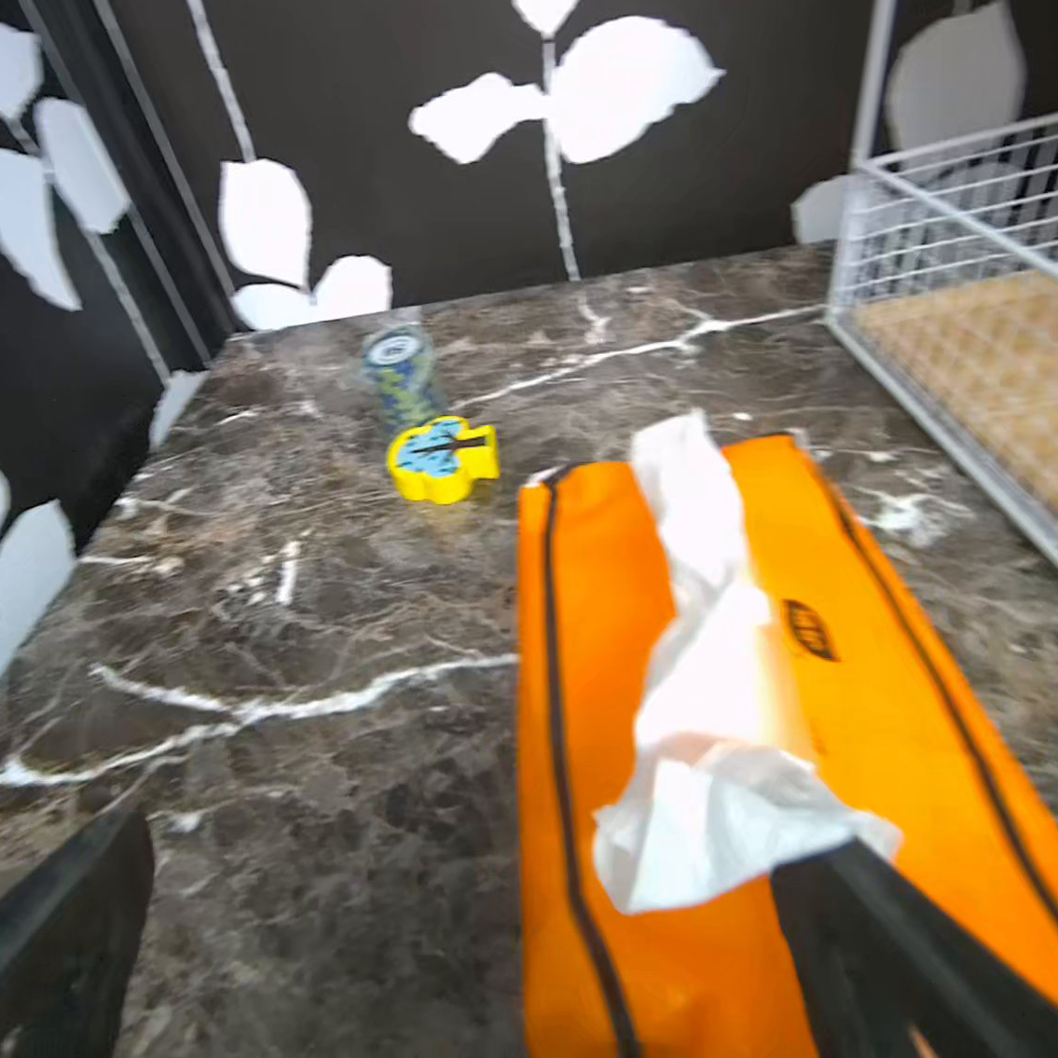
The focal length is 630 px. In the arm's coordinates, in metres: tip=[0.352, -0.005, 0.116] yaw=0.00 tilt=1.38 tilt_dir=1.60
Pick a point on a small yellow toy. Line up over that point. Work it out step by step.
Small yellow toy: pixel (445, 462)
Where the gripper would land: (542, 1037)
Offset right in the picture ≈ -0.025 m
Offset up in the picture ≈ 0.206 m
Picture right, in the arm's axes = (cos(yaw), sin(yaw)) = (cos(0.00), sin(0.00)) = (1.000, 0.000)
Picture up, in the arm's axes = (-sin(yaw), cos(yaw)) = (0.000, 1.000)
Move = offset right × picture right + offset up × picture up = -0.025 × (1.000, 0.000) + 0.206 × (0.000, 1.000) = (-0.025, 0.206) m
Goal = tip + move = (0.352, -0.005) + (-0.025, 0.206) = (0.327, 0.201) m
Length of the move = √((-0.025)² + 0.206²) = 0.208 m
Lined up to begin with (within 0.02 m)? 0.208 ≥ 0.02, so no
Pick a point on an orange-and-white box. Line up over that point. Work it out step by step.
Orange-and-white box: pixel (894, 714)
Where the gripper would land: (542, 1037)
Offset right in the picture ≈ 0.078 m
Offset up in the picture ≈ 0.024 m
Picture right, in the arm's axes = (cos(yaw), sin(yaw)) = (cos(0.00), sin(0.00)) = (1.000, 0.000)
Picture up, in the arm's axes = (-sin(yaw), cos(yaw)) = (0.000, 1.000)
Move = offset right × picture right + offset up × picture up = 0.078 × (1.000, 0.000) + 0.024 × (0.000, 1.000) = (0.078, 0.024) m
Goal = tip + move = (0.352, -0.005) + (0.078, 0.024) = (0.430, 0.019) m
Length of the move = √(0.078² + 0.024²) = 0.082 m
Lined up to begin with (within 0.02 m)? 0.082 ≥ 0.02, so no
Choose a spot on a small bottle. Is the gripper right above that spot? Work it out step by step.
Small bottle: pixel (400, 376)
Where the gripper would land: (542, 1037)
Offset right in the picture ≈ -0.042 m
Offset up in the picture ≈ 0.238 m
Picture right, in the arm's axes = (cos(yaw), sin(yaw)) = (cos(0.00), sin(0.00)) = (1.000, 0.000)
Picture up, in the arm's axes = (-sin(yaw), cos(yaw)) = (0.000, 1.000)
Move = offset right × picture right + offset up × picture up = -0.042 × (1.000, 0.000) + 0.238 × (0.000, 1.000) = (-0.042, 0.238) m
Goal = tip + move = (0.352, -0.005) + (-0.042, 0.238) = (0.310, 0.233) m
Length of the move = √((-0.042)² + 0.238²) = 0.242 m
Lined up (within 0.02 m)? 0.242 ≥ 0.02, so no
